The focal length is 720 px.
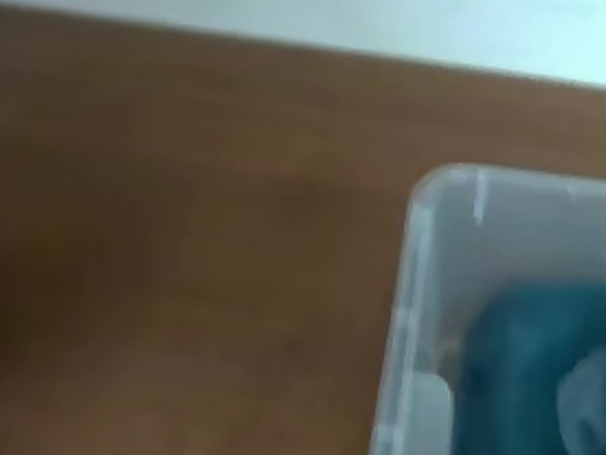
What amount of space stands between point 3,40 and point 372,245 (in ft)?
1.230

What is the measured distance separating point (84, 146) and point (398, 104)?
235 millimetres

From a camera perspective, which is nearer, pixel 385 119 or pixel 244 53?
pixel 385 119

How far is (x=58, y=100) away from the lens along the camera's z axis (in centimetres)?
60.6

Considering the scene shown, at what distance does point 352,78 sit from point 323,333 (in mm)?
242

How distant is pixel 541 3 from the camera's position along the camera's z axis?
533mm

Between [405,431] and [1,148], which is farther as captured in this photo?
[1,148]

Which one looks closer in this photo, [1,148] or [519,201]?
[519,201]

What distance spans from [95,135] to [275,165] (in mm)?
138

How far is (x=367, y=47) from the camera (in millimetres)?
613

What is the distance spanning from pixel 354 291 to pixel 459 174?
154 mm

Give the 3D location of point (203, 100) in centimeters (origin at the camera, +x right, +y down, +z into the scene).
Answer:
(-7.4, -9.9, 59.3)

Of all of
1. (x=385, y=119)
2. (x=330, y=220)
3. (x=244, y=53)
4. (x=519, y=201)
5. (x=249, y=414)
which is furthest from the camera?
(x=244, y=53)

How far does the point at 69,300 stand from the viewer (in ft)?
1.577

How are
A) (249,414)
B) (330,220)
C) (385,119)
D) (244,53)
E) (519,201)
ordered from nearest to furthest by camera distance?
(519,201) < (249,414) < (330,220) < (385,119) < (244,53)

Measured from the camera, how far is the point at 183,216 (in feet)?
1.695

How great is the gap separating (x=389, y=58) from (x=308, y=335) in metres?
0.274

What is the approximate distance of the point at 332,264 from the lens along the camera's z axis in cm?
47.7

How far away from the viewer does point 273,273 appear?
478 millimetres

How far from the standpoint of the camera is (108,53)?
63.8 centimetres

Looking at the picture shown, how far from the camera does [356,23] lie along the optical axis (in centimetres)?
60.0

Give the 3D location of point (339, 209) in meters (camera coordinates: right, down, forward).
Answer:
(0.027, -0.012, 0.508)

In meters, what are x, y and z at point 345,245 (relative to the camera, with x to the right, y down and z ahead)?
(0.030, 0.012, 0.487)
